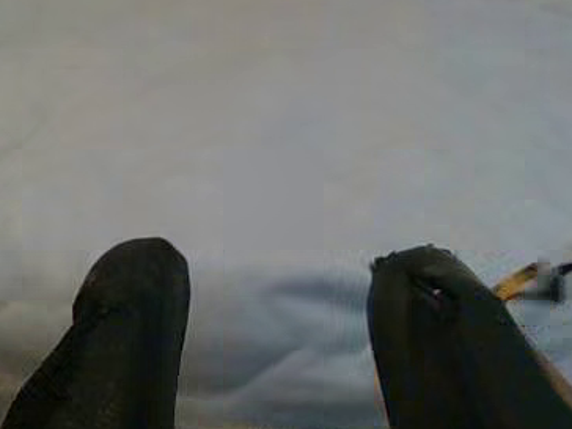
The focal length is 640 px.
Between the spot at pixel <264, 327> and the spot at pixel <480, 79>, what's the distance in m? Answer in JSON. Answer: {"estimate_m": 0.321}
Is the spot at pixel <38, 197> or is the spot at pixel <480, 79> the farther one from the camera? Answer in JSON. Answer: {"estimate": "spot at pixel <480, 79>"}
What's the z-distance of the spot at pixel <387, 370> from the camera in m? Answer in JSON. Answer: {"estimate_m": 0.093}
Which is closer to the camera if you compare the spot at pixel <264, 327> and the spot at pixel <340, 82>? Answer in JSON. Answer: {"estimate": "spot at pixel <264, 327>"}
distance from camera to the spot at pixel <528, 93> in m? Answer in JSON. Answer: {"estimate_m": 0.556}
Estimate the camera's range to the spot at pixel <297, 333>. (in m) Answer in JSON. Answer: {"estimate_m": 0.380}
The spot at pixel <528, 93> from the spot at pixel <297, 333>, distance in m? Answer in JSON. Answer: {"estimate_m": 0.313}
